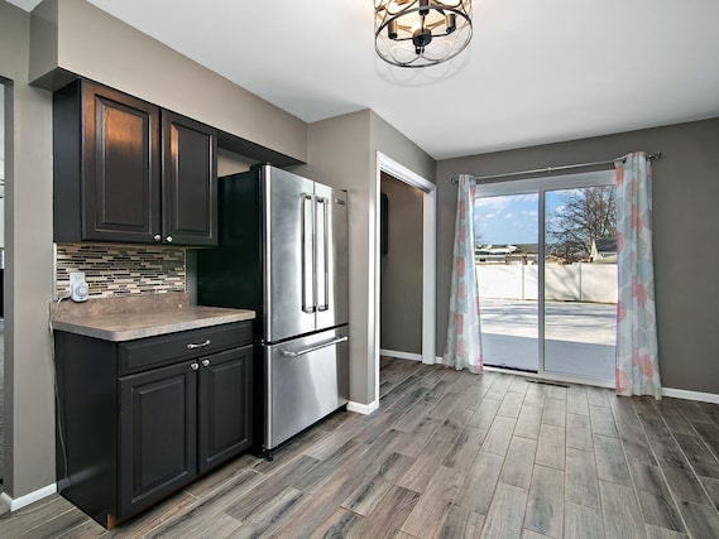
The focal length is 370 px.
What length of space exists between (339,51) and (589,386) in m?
3.82

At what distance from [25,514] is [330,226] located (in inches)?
92.6

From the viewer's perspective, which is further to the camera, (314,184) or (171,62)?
(314,184)

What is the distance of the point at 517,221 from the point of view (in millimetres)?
4283

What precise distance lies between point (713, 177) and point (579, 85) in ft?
5.80

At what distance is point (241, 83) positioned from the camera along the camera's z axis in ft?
8.66

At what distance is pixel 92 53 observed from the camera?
72.1 inches

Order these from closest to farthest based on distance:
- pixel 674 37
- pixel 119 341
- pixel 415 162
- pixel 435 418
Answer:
pixel 119 341, pixel 674 37, pixel 435 418, pixel 415 162

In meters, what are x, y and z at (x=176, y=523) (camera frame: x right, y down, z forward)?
(-0.87, 1.20, 1.74)

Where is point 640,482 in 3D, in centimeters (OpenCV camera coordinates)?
(159, 121, 213)

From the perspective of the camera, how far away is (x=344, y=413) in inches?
121

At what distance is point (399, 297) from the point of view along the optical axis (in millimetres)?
4923

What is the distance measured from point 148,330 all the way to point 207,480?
998mm

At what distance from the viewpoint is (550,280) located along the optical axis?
408 centimetres

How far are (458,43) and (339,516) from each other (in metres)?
2.60

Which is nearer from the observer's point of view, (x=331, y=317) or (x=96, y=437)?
(x=96, y=437)

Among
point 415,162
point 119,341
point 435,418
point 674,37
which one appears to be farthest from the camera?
point 415,162

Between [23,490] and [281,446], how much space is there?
1343 mm

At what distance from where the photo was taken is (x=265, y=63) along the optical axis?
2387mm

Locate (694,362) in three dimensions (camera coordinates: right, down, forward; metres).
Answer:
(3.04, 0.85, 3.42)

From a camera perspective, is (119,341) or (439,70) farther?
(439,70)

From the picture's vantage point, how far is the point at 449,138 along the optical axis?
3.81 m

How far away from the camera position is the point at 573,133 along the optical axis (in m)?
3.69
